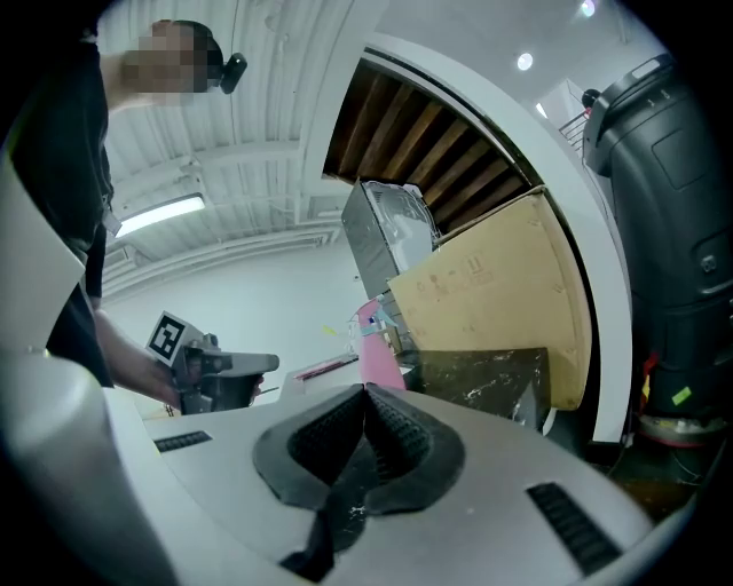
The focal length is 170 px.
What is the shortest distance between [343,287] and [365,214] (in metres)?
1.91

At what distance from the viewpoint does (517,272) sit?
267 mm

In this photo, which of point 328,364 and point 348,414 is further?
point 328,364

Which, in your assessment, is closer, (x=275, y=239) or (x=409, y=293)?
(x=409, y=293)

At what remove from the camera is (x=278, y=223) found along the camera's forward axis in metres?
2.56

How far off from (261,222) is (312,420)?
10.065 feet

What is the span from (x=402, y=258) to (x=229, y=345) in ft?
8.52

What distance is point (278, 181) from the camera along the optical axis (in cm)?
179.3

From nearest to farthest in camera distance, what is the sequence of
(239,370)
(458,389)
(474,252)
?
(239,370) → (458,389) → (474,252)

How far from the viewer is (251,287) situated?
2392 mm

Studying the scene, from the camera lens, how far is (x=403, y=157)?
1.49 meters

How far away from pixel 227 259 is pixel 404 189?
8.620 ft

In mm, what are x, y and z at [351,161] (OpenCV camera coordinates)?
(-173, -1538, 1691)

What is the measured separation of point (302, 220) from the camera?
2.29 meters

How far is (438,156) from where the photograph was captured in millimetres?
1393

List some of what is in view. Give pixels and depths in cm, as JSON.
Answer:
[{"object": "spray bottle", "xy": [377, 349], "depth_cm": 32.8}]

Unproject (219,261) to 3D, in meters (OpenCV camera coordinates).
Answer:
(-2.238, -0.531, 2.158)

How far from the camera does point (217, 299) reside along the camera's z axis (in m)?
2.14
